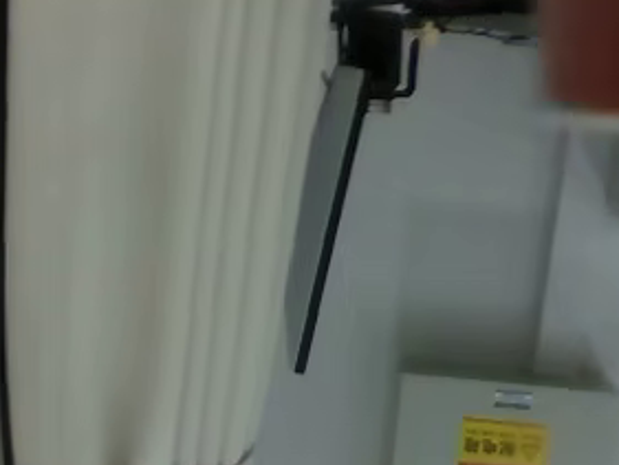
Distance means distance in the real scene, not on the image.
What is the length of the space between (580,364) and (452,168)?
1.702 feet

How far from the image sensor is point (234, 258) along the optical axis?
0.72m

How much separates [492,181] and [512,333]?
13.35 inches

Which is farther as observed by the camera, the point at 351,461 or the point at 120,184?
the point at 351,461

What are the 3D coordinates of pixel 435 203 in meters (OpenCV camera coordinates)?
(0.276, -0.062, 2.978)

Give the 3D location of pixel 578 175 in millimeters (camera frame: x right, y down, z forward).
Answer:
(582, -122, 2951)

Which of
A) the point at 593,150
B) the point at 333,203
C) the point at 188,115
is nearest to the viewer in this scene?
the point at 188,115

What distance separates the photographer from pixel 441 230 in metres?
2.98

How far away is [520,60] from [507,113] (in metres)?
0.11

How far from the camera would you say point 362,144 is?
2990mm

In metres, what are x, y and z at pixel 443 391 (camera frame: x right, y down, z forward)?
(0.297, 0.350, 2.942)

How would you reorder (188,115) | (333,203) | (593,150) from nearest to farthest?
1. (188,115)
2. (333,203)
3. (593,150)

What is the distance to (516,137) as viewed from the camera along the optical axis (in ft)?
9.70

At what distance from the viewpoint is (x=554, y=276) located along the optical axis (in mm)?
2967

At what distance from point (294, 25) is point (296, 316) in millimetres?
885

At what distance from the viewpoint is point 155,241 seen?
0.69 m

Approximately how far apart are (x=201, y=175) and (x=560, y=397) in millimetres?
2355

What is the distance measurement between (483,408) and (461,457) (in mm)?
120

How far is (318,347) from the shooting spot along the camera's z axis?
9.892 ft

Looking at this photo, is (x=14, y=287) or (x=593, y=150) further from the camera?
(x=593, y=150)

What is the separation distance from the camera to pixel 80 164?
26.42 inches

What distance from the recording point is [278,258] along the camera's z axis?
743 mm
